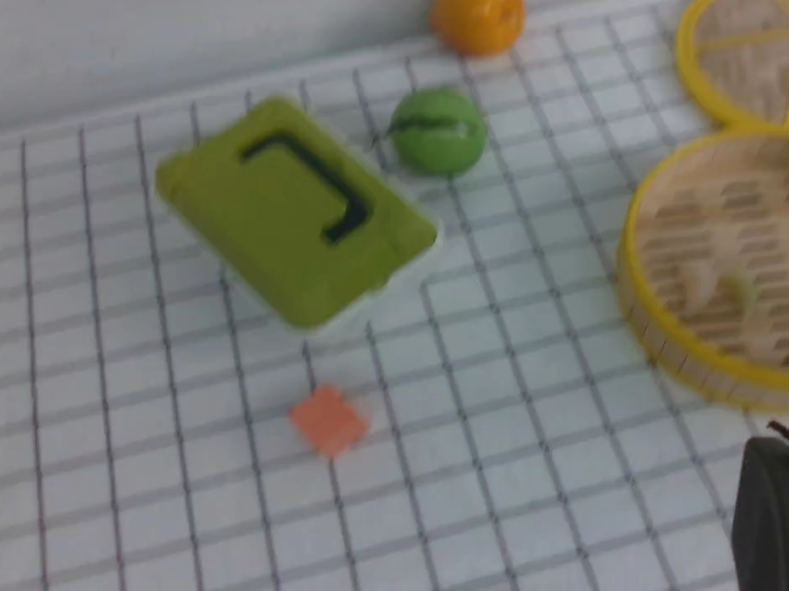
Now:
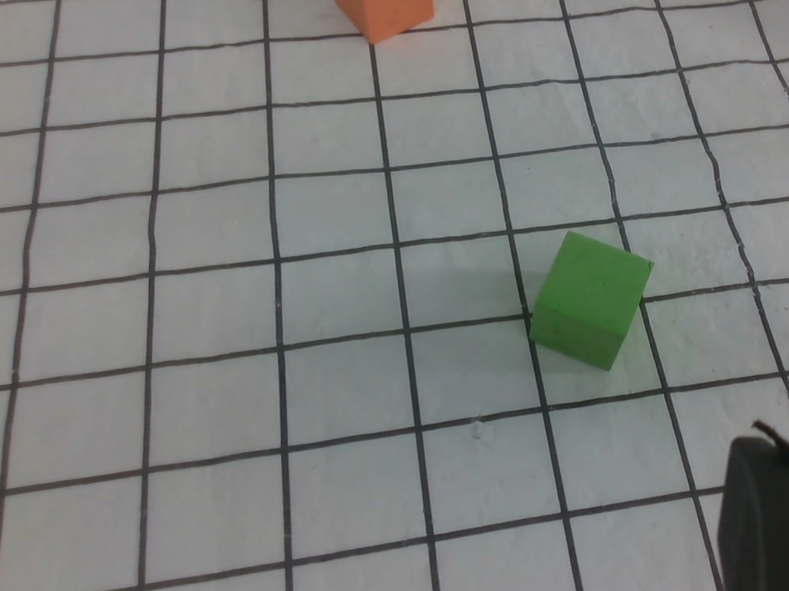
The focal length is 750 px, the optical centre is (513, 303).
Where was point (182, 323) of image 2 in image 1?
out of view
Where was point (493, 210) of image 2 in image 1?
[421, 589]
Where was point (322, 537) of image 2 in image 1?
out of view
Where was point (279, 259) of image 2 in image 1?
out of view
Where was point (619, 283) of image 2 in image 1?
out of view
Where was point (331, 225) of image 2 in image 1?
out of view
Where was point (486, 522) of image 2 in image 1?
out of view
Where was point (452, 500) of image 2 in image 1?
out of view
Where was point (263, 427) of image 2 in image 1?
out of view
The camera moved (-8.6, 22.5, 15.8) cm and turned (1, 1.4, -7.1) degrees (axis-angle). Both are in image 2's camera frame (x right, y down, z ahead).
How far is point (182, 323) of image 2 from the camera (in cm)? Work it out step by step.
In image 1: out of view, so can't triangulate
Depth by eye ≈ 29.1 cm
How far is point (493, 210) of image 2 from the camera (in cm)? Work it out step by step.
In image 1: (421, 589)
Lens distortion: small
Corrected for the turn = (421, 589) rotated by (-1, -1.4, 7.1) degrees = (366, 590)
Shift in y = 590 - 210 = 380 px
Pixels from centre = 590 - 303 = 287 px
Depth = (focal length * move down - pixels from centre * move ahead) / shift = (750 * 22.5 - 287 * 15.8) / 380 = (16875 - 4534.6) / 380 = 12340.4 / 380 = 32.5 cm
